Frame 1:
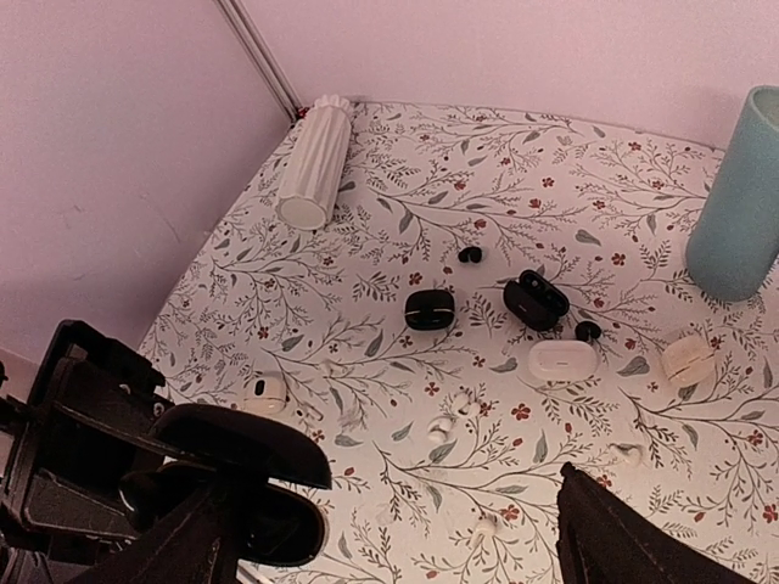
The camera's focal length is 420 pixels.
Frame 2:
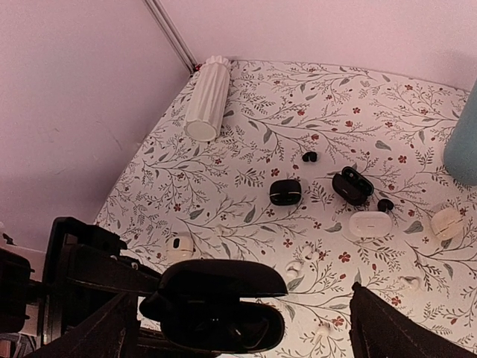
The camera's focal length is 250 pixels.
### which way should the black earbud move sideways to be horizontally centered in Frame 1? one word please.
left

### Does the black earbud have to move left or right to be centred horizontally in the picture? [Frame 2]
left

